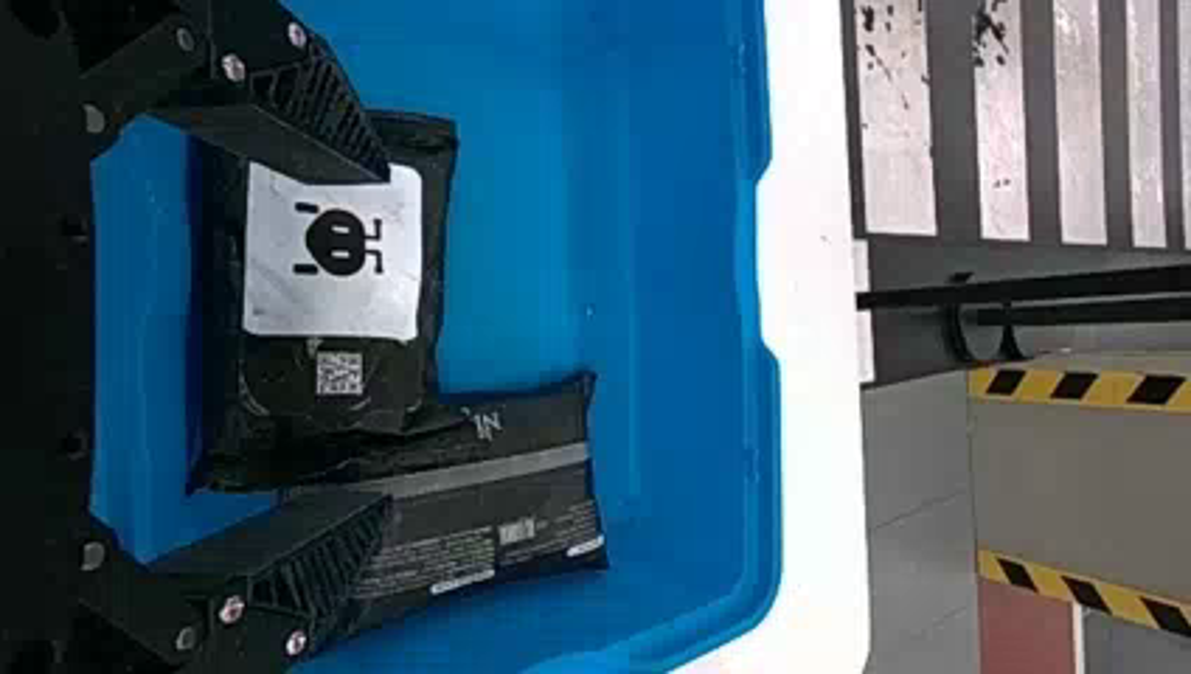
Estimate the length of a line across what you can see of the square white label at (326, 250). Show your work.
True span ≈ 5.6 cm
Edge pixels: (245, 248), (419, 254)
Apparent span = sqrt((419 - 245)^2 + (254 - 248)^2) = 174 px
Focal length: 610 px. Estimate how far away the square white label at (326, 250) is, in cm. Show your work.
Depth = focal length * true span / apparent span = 610 * 5.6 / 174 = 19.6 cm
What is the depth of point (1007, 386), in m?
1.950
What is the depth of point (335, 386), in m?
0.205
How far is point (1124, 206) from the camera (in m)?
2.985
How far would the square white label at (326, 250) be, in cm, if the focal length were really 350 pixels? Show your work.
Depth = focal length * true span / apparent span = 350 * 5.6 / 174 = 11.3 cm
